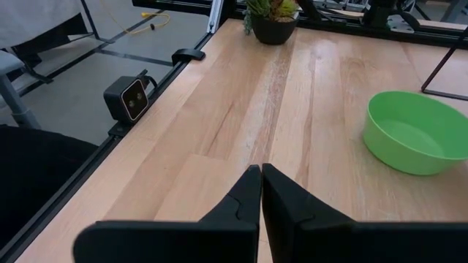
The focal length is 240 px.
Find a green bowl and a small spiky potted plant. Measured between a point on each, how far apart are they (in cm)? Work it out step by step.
Green bowl: pixel (417, 128), depth ≈ 31.5 cm
Small spiky potted plant: pixel (272, 14), depth ≈ 44.4 cm
Gap in the image plane ≈ 27.8 cm
Depth gap = 44.4 − 31.5 = 12.9 cm
Straight-line distance = √(gap in the image plane² + depth gap²) = √(27.8² + 12.9²) = 30.6 cm
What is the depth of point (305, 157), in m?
0.28
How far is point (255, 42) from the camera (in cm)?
49.6
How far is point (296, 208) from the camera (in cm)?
6.5
